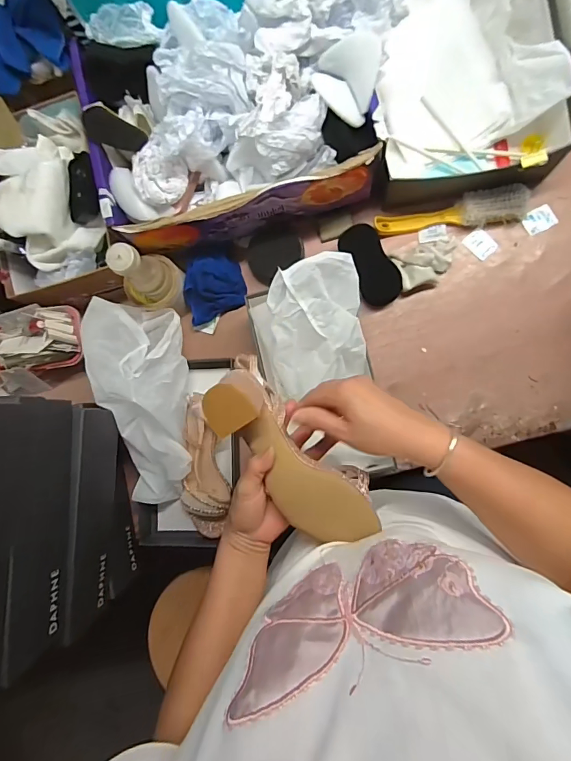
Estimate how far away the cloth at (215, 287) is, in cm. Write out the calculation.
Edges: (206, 255), (206, 326)
Actual size across the view ≈ 11.7 cm
Apparent size = 326 − 255 = 71 px
Focal length ≈ 410 px
Depth = focal length × actual size / apparent size = 410 × 11.7 / 71 = 67.6 cm
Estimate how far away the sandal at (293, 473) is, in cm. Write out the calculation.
Edges: (216, 383), (358, 540)
Actual size across the view ≈ 22.4 cm
Apparent size = √((358 − 216)² + (540 − 383)²) = 212 px
Depth = focal length × actual size / apparent size = 410 × 22.4 / 212 = 43.3 cm
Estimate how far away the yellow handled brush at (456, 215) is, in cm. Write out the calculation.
Edges: (374, 226), (529, 200)
Actual size across the view ≈ 24.5 cm
Apparent size = √((529 − 374)² + (226 − 200)²) = 157 px
Depth = focal length × actual size / apparent size = 410 × 24.5 / 157 = 64.0 cm
